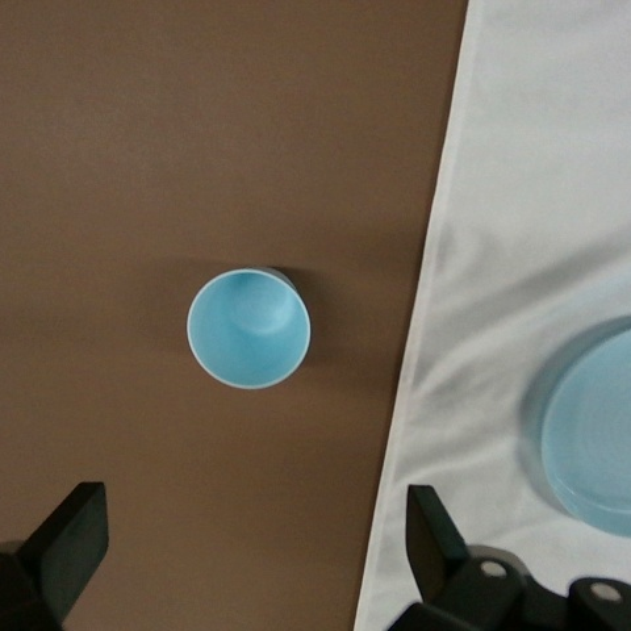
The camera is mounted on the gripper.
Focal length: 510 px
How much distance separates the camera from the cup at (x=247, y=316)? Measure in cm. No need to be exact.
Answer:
40 centimetres
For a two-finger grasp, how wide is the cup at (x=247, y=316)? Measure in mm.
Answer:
87 millimetres
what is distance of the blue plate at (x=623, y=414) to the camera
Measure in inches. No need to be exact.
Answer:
16 inches
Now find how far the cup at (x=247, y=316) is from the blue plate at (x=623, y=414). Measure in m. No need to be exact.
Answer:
0.31 metres
